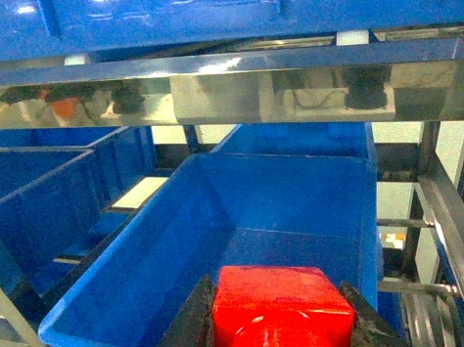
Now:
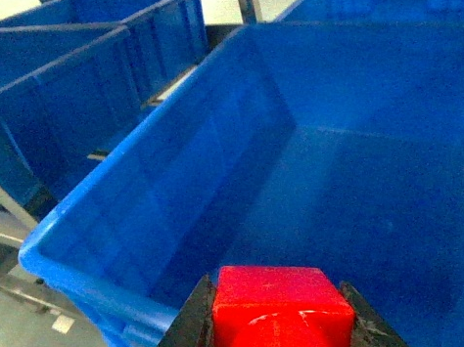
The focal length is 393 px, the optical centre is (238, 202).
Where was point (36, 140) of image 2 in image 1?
[15, 246]
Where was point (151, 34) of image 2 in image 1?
[111, 156]
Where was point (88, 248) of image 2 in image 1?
[85, 328]
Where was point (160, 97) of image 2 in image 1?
[114, 205]
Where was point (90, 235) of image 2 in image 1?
[87, 317]
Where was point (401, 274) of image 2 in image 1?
hidden
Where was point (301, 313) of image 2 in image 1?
moved
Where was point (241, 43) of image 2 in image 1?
[191, 167]
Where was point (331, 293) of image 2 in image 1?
on the gripper
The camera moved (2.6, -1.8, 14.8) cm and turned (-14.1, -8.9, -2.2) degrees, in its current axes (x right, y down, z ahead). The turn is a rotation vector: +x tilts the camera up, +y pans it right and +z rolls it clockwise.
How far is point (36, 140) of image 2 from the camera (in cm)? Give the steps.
Match in image 1: (15, 246)
Lens distortion: small
Corrected for the turn = (15, 246) rotated by (14.1, 8.9, 2.2) degrees = (89, 142)
Shift in x = 89 - 36 = 53 px
Pixels from centre = 89 - 238 = -149 px
Depth = (focal length · move right - pixels from centre · move ahead) / shift = (393 · 2.6 - (-149) · 14.8) / 53 = (1021.8 - (-2205.2)) / 53 = 3227 / 53 = 60.9 cm
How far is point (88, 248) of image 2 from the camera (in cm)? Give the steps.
Match in image 1: (85, 328)
Lens distortion: small
Corrected for the turn = (85, 328) rotated by (14.1, 8.9, 2.2) degrees = (154, 220)
Shift in x = 154 - 88 = 66 px
Pixels from centre = 154 - 238 = -84 px
Depth = (focal length · move right - pixels from centre · move ahead) / shift = (393 · 2.6 - (-84) · 14.8) / 66 = (1021.8 - (-1243.2)) / 66 = 2265 / 66 = 34.3 cm
